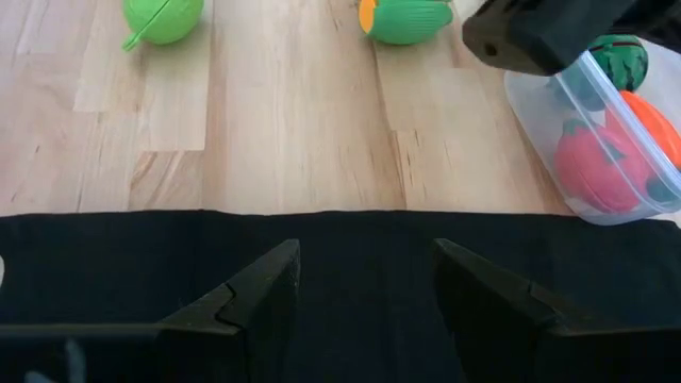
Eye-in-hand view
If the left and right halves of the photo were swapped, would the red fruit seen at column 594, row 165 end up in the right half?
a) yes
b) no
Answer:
b) no
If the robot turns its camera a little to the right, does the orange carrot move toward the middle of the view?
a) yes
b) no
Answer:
a) yes
